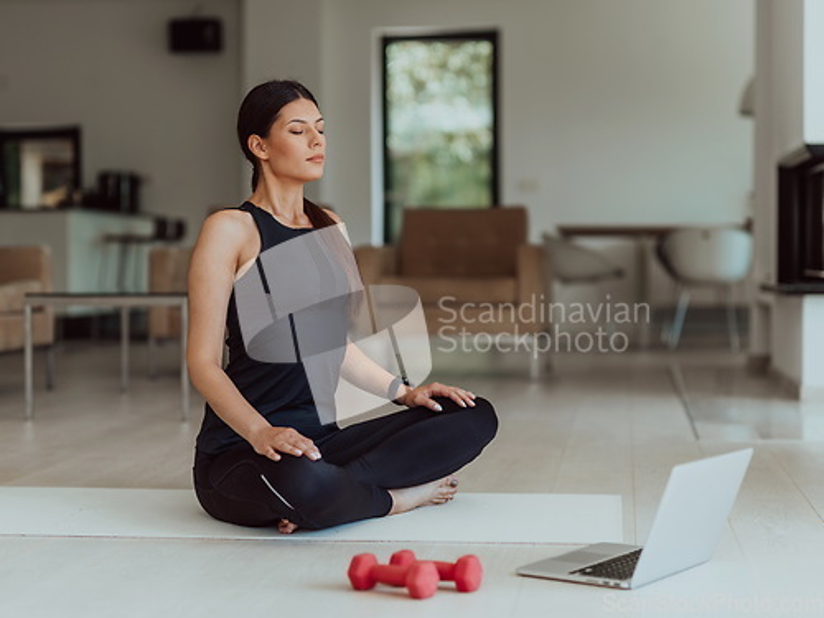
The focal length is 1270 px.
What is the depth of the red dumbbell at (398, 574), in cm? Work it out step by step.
Opposite edges: (348, 568), (439, 581)
Real span ≈ 14.4 cm
Span in pixels = √((439 - 348)² + (581 - 568)²) = 92 px
Depth = focal length × real span / span in pixels = 1270 × 14.4 / 92 = 198.8 cm
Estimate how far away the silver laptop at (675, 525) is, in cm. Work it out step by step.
Opposite edges: (546, 579), (749, 448)
Real span ≈ 39.4 cm
Span in pixels = √((749 - 546)² + (579 - 448)²) = 242 px
Depth = focal length × real span / span in pixels = 1270 × 39.4 / 242 = 206.8 cm
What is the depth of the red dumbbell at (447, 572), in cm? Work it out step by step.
Opposite edges: (388, 563), (482, 570)
Real span ≈ 14.9 cm
Span in pixels = √((482 - 388)² + (570 - 563)²) = 94 px
Depth = focal length × real span / span in pixels = 1270 × 14.9 / 94 = 201.3 cm
